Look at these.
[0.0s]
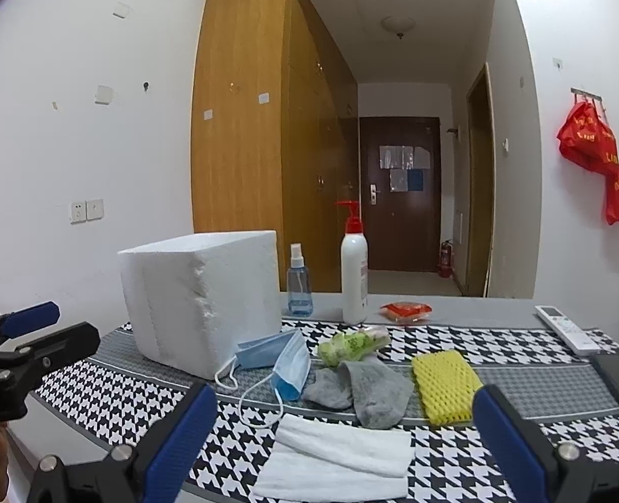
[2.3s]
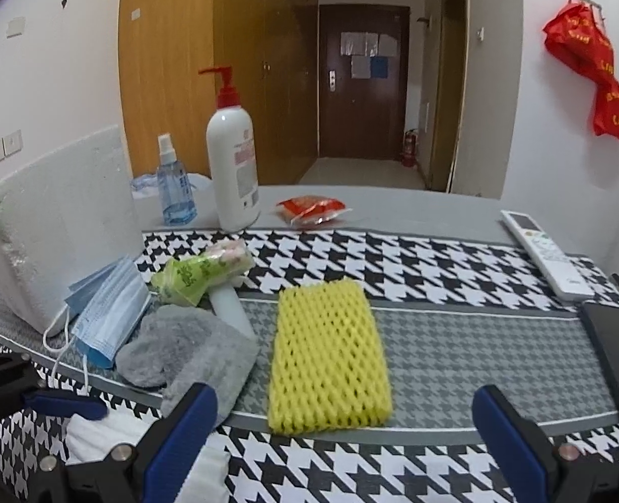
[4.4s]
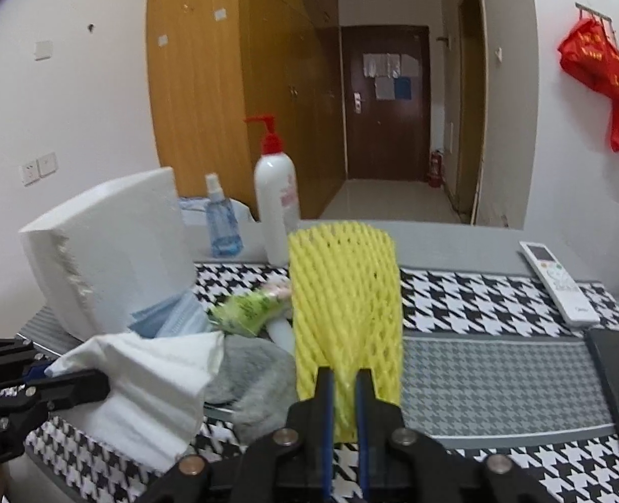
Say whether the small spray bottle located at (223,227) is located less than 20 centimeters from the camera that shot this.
nope
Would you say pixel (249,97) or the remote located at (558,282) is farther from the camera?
Between pixel (249,97) and the remote located at (558,282), the one lying at greater depth is pixel (249,97).
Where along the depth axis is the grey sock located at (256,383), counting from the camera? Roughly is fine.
The distance from the camera to the grey sock located at (256,383) is 21 centimeters.
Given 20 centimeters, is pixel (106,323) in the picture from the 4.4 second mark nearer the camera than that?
nope
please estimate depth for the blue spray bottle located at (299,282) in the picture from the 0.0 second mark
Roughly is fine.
The distance between the camera and the blue spray bottle located at (299,282) in the picture from the 0.0 second mark comes out to 54 centimeters.
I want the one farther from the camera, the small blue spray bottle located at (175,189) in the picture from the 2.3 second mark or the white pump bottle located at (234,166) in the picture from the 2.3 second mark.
Ranking the small blue spray bottle located at (175,189) in the picture from the 2.3 second mark and the white pump bottle located at (234,166) in the picture from the 2.3 second mark by depth, the farther comes out as the small blue spray bottle.
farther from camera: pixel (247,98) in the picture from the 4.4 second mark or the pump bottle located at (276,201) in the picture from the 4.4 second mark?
As for pixel (247,98) in the picture from the 4.4 second mark and the pump bottle located at (276,201) in the picture from the 4.4 second mark, the farther away is pixel (247,98) in the picture from the 4.4 second mark.
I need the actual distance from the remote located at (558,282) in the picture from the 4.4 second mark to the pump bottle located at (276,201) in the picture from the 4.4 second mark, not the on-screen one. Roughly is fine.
distance from the remote located at (558,282) in the picture from the 4.4 second mark to the pump bottle located at (276,201) in the picture from the 4.4 second mark is roughly 36 centimeters
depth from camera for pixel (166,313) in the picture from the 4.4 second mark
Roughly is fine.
The distance from the camera to pixel (166,313) in the picture from the 4.4 second mark is 29 centimeters.
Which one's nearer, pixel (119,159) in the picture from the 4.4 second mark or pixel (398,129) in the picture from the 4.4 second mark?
For pixel (119,159) in the picture from the 4.4 second mark versus pixel (398,129) in the picture from the 4.4 second mark, closer to the camera is pixel (119,159) in the picture from the 4.4 second mark.
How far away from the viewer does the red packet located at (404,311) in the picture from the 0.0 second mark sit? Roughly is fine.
The depth of the red packet located at (404,311) in the picture from the 0.0 second mark is 48 centimeters.
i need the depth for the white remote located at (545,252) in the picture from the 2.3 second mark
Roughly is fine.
The white remote located at (545,252) in the picture from the 2.3 second mark has a depth from the camera of 26 centimeters.
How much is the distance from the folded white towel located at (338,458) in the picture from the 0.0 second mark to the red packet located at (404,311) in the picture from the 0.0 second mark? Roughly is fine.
The red packet located at (404,311) in the picture from the 0.0 second mark lies at a distance from the folded white towel located at (338,458) in the picture from the 0.0 second mark of about 32 centimeters.
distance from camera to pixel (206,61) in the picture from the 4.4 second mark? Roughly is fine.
The distance between the camera and pixel (206,61) in the picture from the 4.4 second mark comes out to 125 centimeters.
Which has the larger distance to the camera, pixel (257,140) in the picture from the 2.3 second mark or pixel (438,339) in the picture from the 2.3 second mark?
Checking pixel (257,140) in the picture from the 2.3 second mark against pixel (438,339) in the picture from the 2.3 second mark, the farther from the camera turns out to be pixel (257,140) in the picture from the 2.3 second mark.
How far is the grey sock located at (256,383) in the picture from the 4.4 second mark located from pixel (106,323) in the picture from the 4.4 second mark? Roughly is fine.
The grey sock located at (256,383) in the picture from the 4.4 second mark and pixel (106,323) in the picture from the 4.4 second mark sit about 18 centimeters from each other.
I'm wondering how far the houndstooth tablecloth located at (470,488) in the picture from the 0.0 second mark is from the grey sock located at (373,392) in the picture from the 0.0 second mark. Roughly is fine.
The grey sock located at (373,392) in the picture from the 0.0 second mark and the houndstooth tablecloth located at (470,488) in the picture from the 0.0 second mark sit about 13 centimeters from each other.
